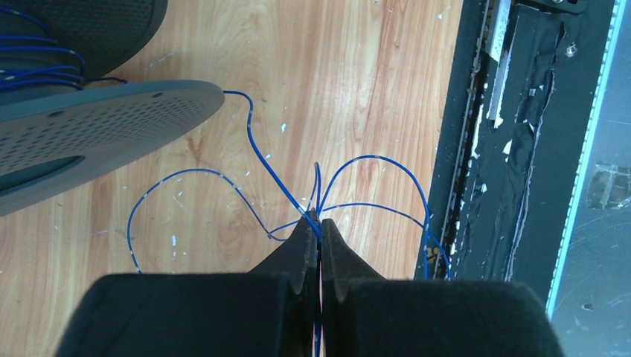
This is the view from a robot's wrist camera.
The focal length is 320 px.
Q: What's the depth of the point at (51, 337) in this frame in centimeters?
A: 24.6 centimeters
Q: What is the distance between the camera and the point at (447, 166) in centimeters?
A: 29.5 centimeters
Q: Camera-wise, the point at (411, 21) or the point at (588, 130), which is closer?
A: the point at (411, 21)
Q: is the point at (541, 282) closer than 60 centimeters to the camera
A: yes
